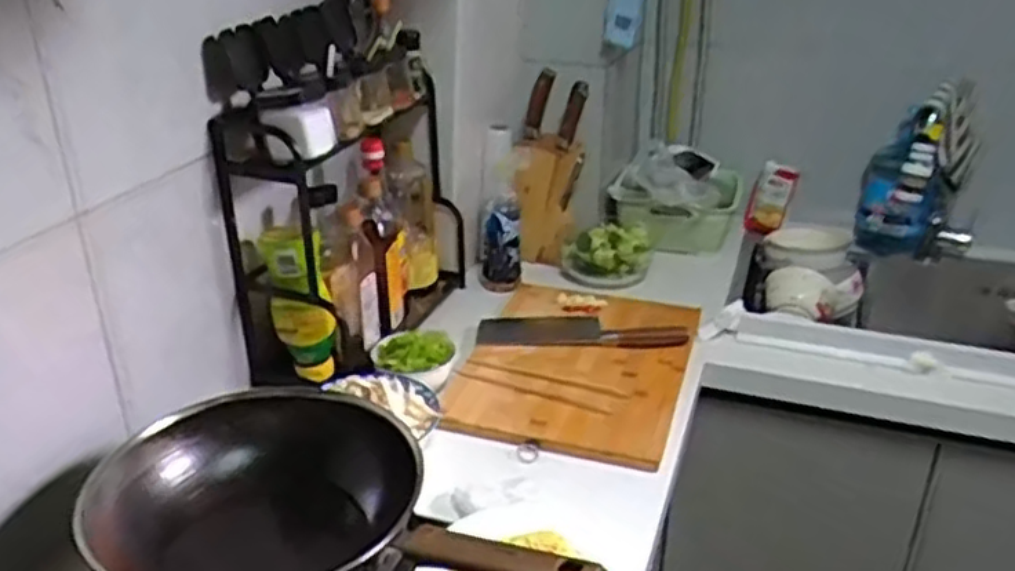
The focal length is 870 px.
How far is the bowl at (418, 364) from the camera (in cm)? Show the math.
Edges: (370, 357), (455, 357)
Physical size: about 11.5 cm
Size in the image = 455 - 370 = 85 px
Depth = focal length * physical size / size in the image = 870 * 11.5 / 85 = 117.7 cm
